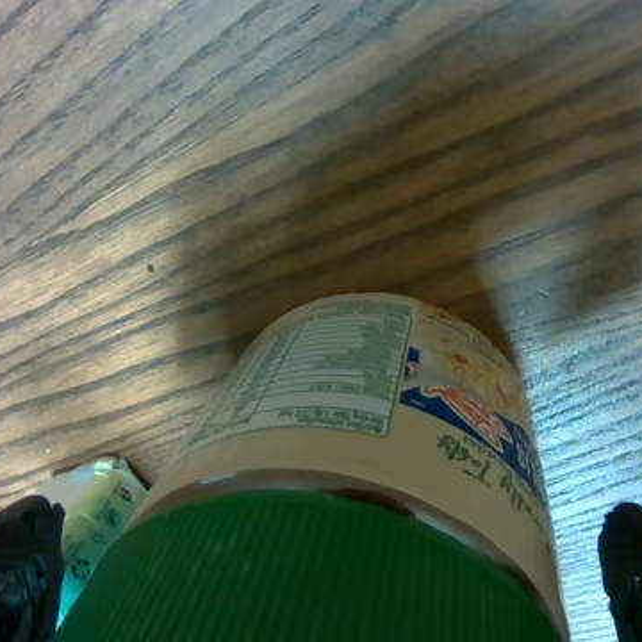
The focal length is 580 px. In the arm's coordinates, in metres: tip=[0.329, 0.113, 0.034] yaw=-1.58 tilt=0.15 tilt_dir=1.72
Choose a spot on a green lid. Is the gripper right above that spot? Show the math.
Green lid: pixel (266, 564)
Spot straight below the gripper: (374, 391)
Gap right in the image ≈ -0.004 m
Gap up in the image ≈ 0.022 m, after correcting for the viewing angle (in raw pixels, the point is below the landing spot)
Image right, in the arm's axes = (cos(yaw), sin(yaw)) = (cos(-1.58), sin(-1.58)) = (-0.009, -1.000)
Image up, in the arm's axes = (-sin(yaw), cos(yaw)) = (1.000, -0.009)
Move = gap right × image right + gap up × image up = -0.004 × (-0.009, -1.000) + 0.022 × (1.000, -0.009) = (0.022, 0.004) m
Target = tip + move = (0.329, 0.113) + (0.022, 0.004) = (0.351, 0.117) m
Length of the move = √(0.022² + 0.004²) = 0.022 m
Lined up (within 0.02 m)? 0.022 ≥ 0.02, so no
